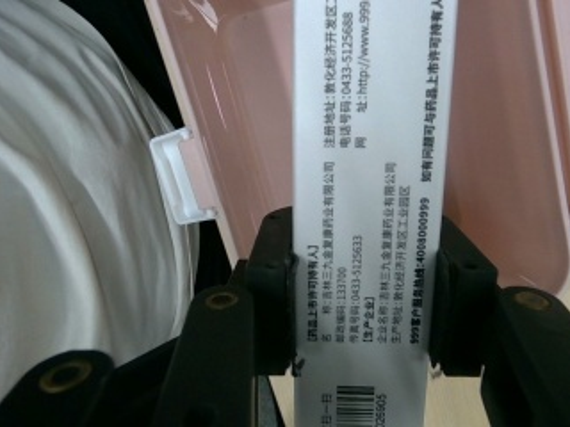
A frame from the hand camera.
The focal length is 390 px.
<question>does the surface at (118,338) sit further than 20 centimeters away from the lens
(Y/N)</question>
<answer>Y.</answer>
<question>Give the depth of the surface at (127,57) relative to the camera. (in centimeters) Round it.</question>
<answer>I'd estimate 35 centimeters.</answer>
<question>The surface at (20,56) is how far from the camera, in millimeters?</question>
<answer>284 millimeters.</answer>
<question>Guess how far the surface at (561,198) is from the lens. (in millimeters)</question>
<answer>About 167 millimeters from the camera.</answer>
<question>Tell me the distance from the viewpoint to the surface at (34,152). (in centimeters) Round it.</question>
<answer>26 centimeters from the camera.</answer>
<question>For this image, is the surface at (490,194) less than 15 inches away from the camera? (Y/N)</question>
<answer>Y.</answer>
